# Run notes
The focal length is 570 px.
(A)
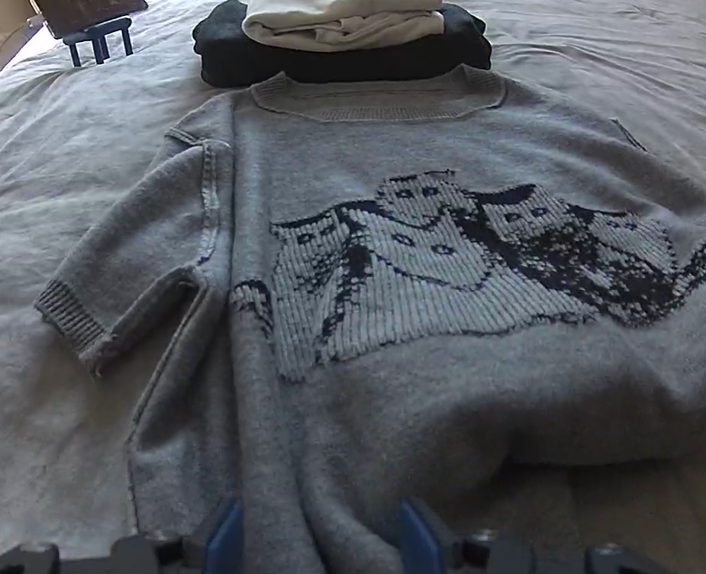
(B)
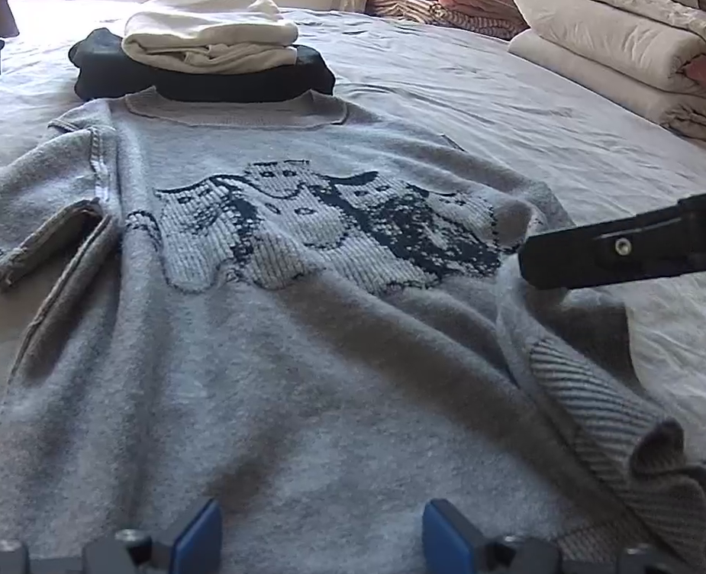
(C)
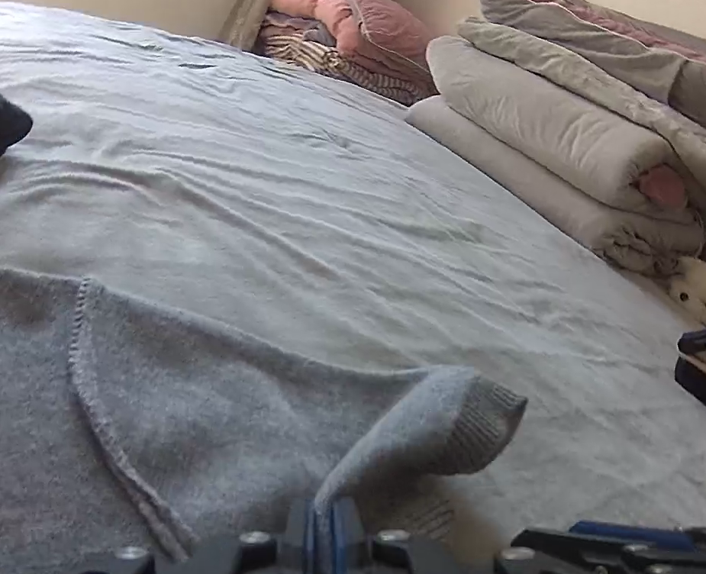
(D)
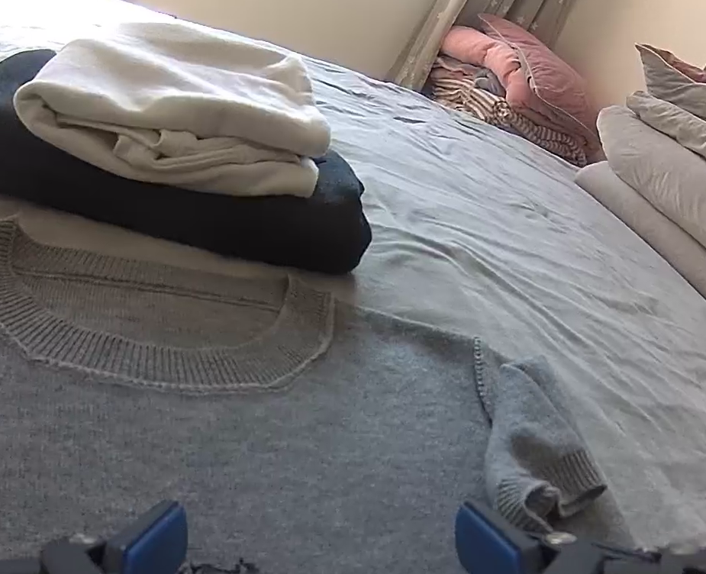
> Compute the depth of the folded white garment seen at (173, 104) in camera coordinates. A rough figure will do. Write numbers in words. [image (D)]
two hundred eighty-nine millimetres
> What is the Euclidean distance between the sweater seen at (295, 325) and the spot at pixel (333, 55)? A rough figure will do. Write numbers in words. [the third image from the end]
seven hundred eighty-one millimetres
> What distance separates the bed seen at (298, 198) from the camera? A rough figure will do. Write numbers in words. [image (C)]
four hundred forty-eight millimetres
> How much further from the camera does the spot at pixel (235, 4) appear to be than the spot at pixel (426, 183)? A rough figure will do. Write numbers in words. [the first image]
two hundred fifteen millimetres
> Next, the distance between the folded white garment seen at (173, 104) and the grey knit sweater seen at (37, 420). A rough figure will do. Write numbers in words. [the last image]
one hundred eighty-eight millimetres
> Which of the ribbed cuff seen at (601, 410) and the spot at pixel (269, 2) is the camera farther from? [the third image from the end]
the spot at pixel (269, 2)
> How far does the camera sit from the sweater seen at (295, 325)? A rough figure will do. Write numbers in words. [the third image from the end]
two hundred forty-eight millimetres
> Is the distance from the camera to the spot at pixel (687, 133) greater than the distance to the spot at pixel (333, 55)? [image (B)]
yes
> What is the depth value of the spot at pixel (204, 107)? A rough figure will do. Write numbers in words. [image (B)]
five hundred eleven millimetres
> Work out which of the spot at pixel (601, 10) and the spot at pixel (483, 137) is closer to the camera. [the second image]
the spot at pixel (483, 137)
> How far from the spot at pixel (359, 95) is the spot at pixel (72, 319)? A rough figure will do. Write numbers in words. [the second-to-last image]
one thousand two hundred thirty-one millimetres
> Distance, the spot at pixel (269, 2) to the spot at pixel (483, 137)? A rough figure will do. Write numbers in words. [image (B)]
two hundred ninety-three millimetres
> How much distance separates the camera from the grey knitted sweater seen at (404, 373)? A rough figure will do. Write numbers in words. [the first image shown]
two hundred four millimetres
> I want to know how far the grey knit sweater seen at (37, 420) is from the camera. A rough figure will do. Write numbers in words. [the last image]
one hundred sixty-nine millimetres
